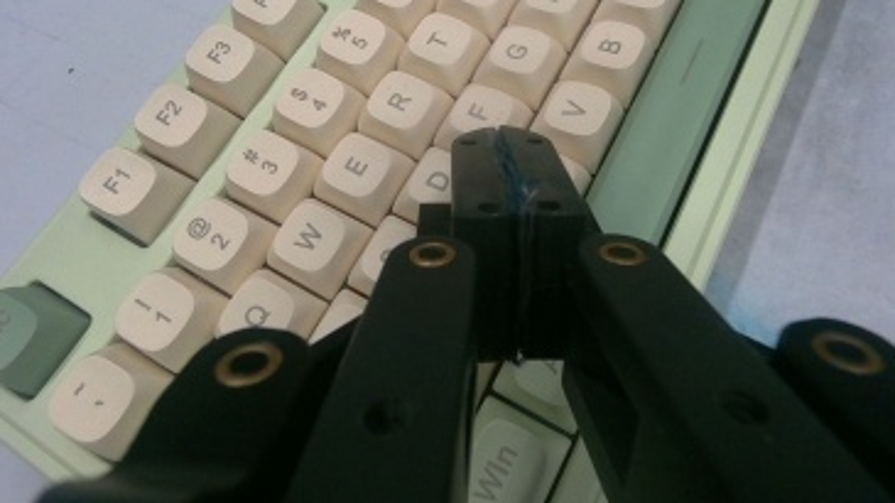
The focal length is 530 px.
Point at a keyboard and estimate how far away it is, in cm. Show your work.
Position in the image: (354, 145)
Opposite edges: (27, 248), (818, 0)
Apparent span = sqrt((818 - 27)^2 + (248 - 0)^2) = 829 px
Real span ≈ 20.1 cm
Distance = focal length * real span / apparent span = 530 * 20.1 / 829 = 12.9 cm
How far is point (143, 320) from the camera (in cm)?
10.8
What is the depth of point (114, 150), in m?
0.121
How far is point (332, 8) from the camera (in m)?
0.142
